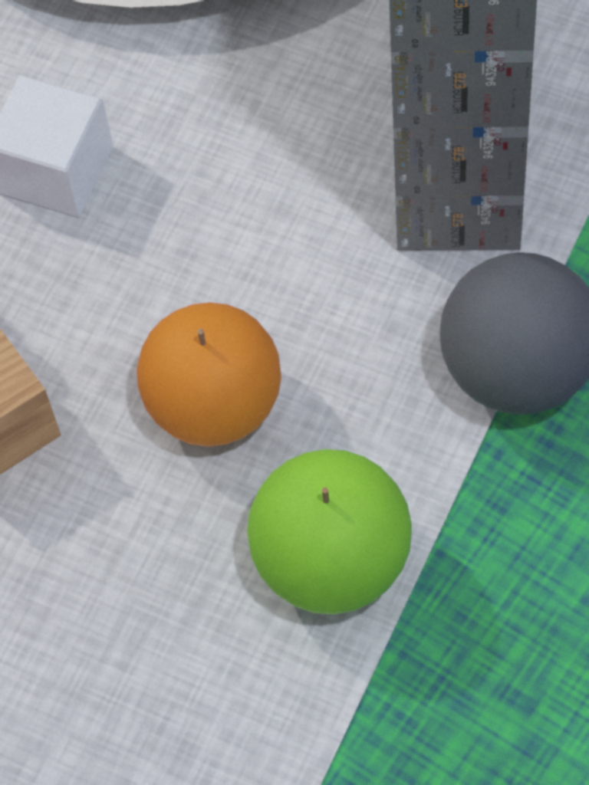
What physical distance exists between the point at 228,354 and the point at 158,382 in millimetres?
31

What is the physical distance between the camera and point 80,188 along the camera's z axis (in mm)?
994

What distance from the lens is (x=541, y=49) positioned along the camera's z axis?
1.031 meters

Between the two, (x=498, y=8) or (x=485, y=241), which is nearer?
(x=498, y=8)

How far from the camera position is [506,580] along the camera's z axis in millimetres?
919

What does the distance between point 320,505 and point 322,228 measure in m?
0.171

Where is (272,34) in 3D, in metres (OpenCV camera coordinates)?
(-0.010, -0.165, 1.044)

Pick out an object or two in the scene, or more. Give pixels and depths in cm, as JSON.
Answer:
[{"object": "ball", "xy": [518, 333], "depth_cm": 89.6}]

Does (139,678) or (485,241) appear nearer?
(139,678)

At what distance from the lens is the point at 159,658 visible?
0.911 m

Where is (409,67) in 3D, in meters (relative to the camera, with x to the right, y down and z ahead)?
(0.044, -0.124, 0.863)

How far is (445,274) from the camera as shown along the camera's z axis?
98.2 centimetres

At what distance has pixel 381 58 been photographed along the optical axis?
1.034 meters

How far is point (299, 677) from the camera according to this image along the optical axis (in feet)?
2.966

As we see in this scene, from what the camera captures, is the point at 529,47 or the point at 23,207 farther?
the point at 23,207

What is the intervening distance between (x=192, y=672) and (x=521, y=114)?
25.8 cm

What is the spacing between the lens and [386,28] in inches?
41.00

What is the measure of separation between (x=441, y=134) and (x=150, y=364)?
0.490 feet
